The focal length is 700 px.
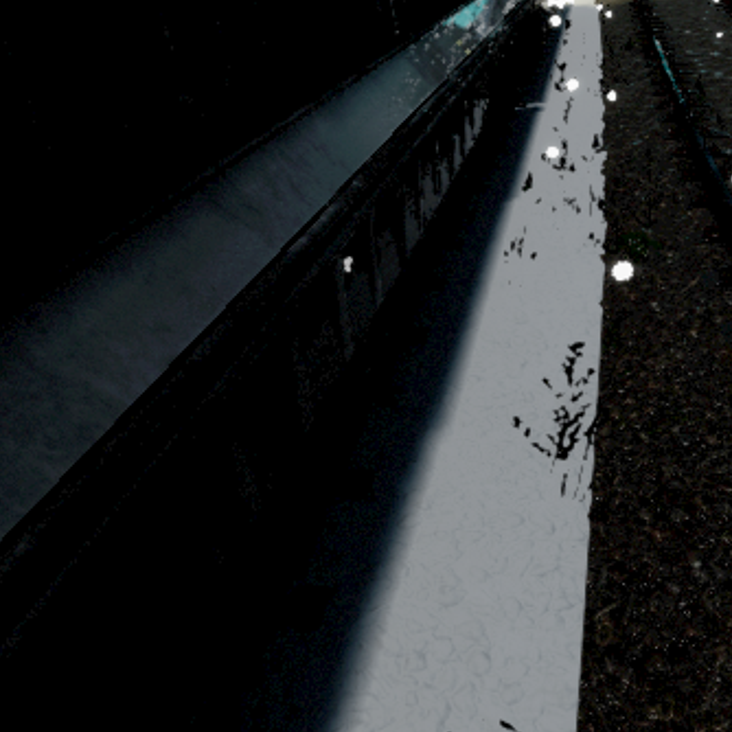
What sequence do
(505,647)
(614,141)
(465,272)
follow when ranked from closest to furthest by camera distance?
1. (505,647)
2. (465,272)
3. (614,141)

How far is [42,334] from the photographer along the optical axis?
1.45 m

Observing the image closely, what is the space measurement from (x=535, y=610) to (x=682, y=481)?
0.96m

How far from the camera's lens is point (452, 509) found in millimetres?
3126

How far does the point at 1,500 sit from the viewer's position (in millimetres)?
1244

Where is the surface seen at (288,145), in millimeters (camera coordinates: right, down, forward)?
(-249, -742, 2426)

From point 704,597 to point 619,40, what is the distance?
13800 millimetres

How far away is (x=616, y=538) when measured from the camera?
290 cm

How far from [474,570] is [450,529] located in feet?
0.84

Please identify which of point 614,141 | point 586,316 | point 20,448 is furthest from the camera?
point 614,141

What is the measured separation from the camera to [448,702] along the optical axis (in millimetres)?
2409

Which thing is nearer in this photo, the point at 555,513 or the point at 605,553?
the point at 605,553

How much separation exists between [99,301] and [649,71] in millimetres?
10757

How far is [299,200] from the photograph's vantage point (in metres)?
2.30

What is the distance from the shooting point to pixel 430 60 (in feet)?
13.3

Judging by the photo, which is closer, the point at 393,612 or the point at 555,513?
the point at 393,612

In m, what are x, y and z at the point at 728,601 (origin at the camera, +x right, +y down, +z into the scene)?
(1.35, 0.89, 2.45)

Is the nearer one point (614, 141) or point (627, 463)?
point (627, 463)

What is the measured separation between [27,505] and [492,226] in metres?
5.00

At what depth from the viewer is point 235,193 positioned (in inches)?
82.2

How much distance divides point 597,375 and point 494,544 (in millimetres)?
1437

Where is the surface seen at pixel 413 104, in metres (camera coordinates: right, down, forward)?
(0.24, -1.30, 3.48)

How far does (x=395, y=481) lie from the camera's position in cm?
330
